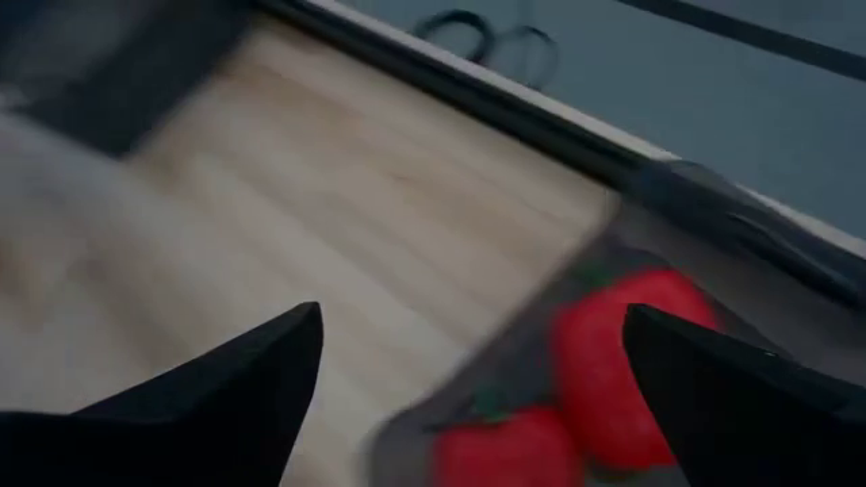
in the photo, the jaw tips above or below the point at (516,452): above
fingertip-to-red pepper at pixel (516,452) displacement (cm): right 2.1; down 8.4; forward 4.0
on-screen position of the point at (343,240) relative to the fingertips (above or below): above
